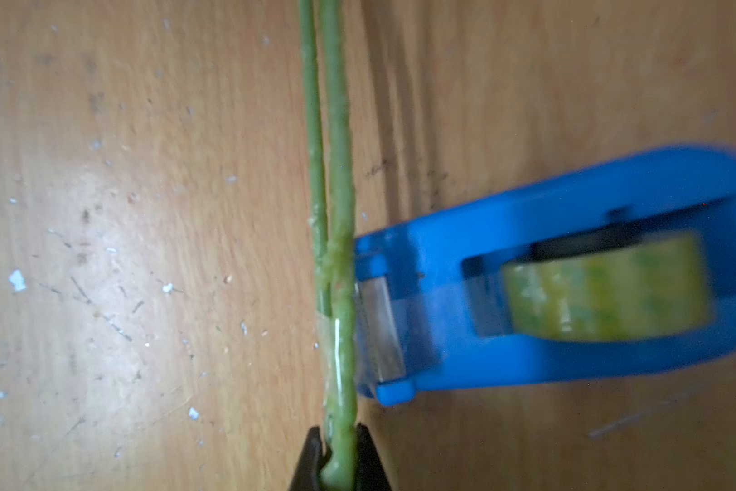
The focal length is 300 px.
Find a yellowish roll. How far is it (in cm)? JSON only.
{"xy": [636, 291], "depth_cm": 6.9}
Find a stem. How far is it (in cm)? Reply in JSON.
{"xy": [337, 474], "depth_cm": 7.6}
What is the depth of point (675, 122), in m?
0.126
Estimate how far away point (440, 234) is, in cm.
8.8
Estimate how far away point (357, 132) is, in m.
0.123
